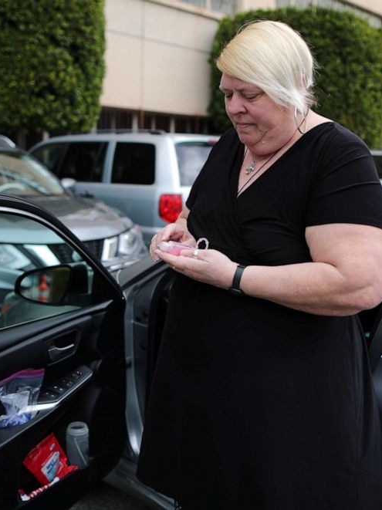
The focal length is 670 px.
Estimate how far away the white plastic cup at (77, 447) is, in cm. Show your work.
Endpoints: (78, 421), (79, 468)
Actual size: about 16.4 cm
Size in pixels = sqrt((79 - 78)^2 + (468 - 421)^2) = 47 px
Distance = focal length * actual size / size in pixels = 670 * 16.4 / 47 = 233.8 cm
